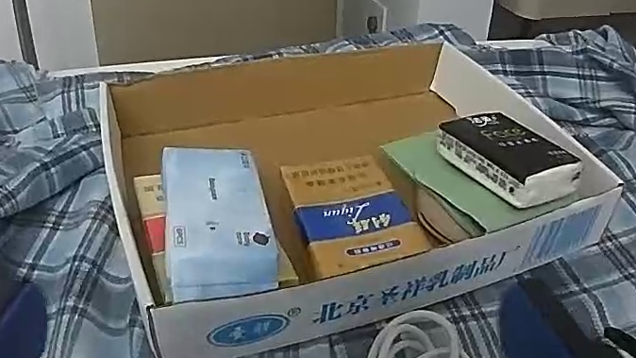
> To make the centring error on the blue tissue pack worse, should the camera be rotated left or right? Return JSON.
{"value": "right"}
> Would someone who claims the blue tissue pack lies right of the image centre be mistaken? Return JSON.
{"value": "yes"}
